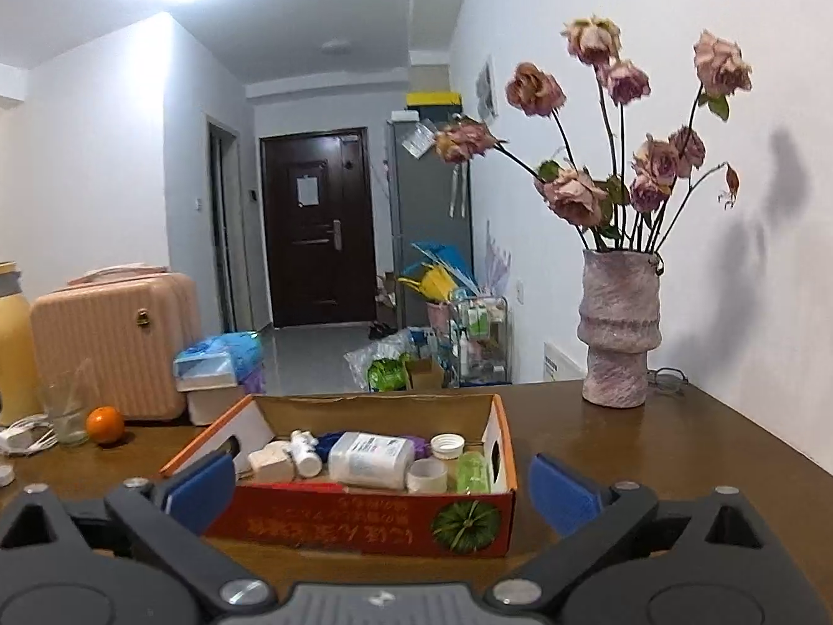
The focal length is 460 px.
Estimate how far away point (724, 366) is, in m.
0.61
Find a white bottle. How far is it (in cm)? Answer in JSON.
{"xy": [370, 460], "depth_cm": 47.8}
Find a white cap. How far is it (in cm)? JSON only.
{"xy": [447, 444], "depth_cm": 54.9}
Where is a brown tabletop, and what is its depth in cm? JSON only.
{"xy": [662, 458], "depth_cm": 48.3}
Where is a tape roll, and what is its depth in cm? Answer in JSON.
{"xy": [427, 475], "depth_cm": 48.9}
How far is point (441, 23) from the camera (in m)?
2.75
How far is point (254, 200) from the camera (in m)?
4.57
